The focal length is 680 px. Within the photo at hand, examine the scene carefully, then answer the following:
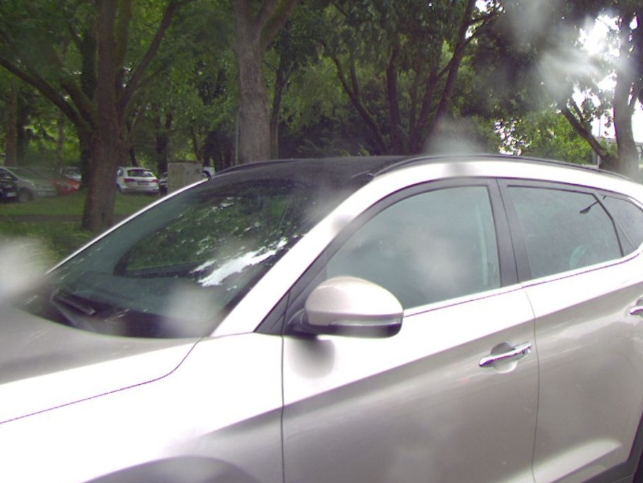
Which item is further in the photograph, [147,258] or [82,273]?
[147,258]

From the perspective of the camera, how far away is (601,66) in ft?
67.2

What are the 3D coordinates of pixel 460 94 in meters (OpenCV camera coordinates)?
(5.11, -5.18, 24.54)

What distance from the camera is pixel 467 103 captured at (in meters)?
25.3

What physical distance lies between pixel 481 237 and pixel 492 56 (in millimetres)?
11457

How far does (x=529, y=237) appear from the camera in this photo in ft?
8.67

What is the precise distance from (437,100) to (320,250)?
2062 cm

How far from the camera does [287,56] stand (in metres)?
22.5

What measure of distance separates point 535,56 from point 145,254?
35.8 ft

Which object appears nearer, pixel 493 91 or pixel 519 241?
pixel 519 241

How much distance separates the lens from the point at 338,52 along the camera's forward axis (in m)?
10.4

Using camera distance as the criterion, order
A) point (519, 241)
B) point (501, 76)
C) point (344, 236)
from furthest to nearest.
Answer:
point (501, 76) > point (344, 236) > point (519, 241)

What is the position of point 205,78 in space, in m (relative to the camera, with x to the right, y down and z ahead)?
(-9.24, -12.59, 54.78)

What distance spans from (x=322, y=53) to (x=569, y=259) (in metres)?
7.82

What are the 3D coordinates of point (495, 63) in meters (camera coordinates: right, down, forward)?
(3.49, -3.40, 13.28)

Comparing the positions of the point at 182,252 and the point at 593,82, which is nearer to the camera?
the point at 182,252

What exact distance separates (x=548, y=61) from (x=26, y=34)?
13.4m

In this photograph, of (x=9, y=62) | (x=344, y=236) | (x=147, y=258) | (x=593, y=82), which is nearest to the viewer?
(x=147, y=258)

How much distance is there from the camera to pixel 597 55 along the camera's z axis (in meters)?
21.0

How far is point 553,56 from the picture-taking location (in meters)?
13.3

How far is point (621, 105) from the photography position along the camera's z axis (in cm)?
1576

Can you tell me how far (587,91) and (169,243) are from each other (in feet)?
66.8

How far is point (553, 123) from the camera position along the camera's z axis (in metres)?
24.5
